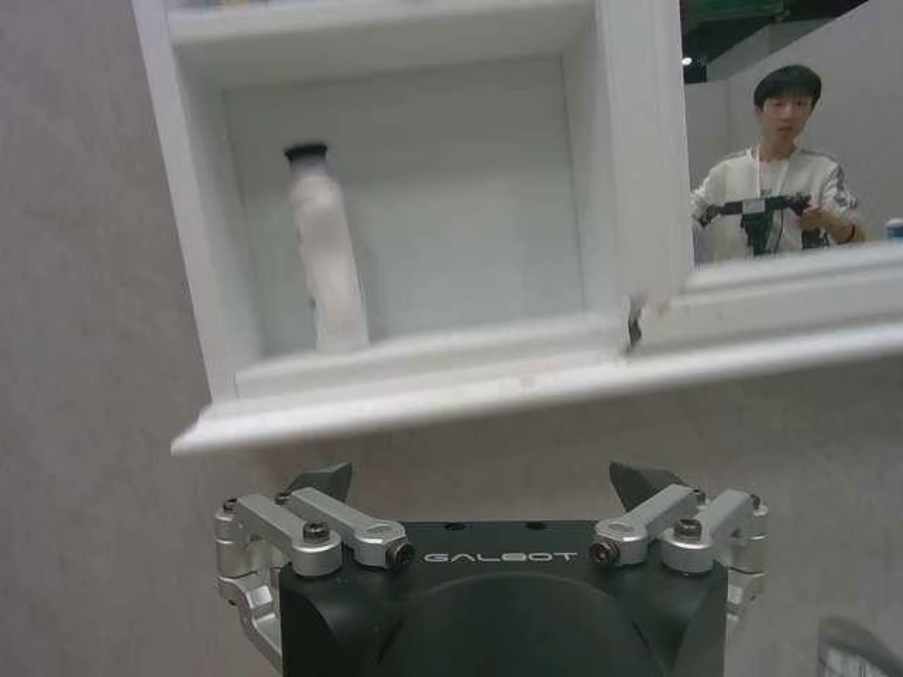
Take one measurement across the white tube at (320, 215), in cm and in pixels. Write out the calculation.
Actual span ≈ 16.4 cm
Edges: (307, 142), (345, 350)
Span in the image = √((345 − 307)² + (350 − 142)²) = 211 px
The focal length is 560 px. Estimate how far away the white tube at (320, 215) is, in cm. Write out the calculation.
Depth = focal length × actual span / span in the image = 560 × 16.4 / 211 = 43.5 cm
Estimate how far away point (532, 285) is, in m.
0.516
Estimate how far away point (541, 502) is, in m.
0.527
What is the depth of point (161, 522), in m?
0.527
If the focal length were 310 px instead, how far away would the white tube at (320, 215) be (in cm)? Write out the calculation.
Depth = focal length × actual span / span in the image = 310 × 16.4 / 211 = 24.1 cm
